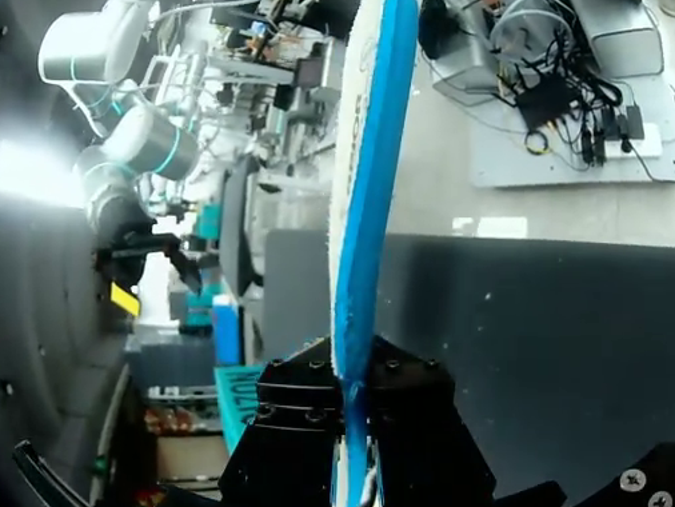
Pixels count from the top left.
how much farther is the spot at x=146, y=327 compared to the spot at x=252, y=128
0.93m

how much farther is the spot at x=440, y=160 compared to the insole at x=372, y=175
1.08m

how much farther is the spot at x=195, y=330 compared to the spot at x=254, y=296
0.31m

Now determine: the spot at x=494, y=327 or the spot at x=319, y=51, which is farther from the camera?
the spot at x=319, y=51

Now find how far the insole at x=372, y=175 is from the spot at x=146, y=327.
5.40m

